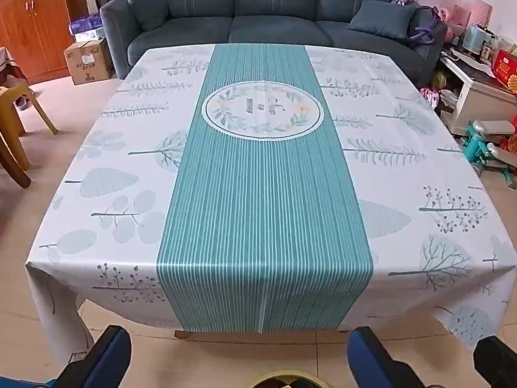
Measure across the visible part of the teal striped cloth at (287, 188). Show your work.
Real size ~ 22.4 cm
Endpoints: (174, 188), (353, 188)
Size in the image = 353 - 174 = 179 px
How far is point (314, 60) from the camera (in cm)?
63.4
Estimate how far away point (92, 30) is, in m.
1.76
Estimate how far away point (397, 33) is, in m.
1.43
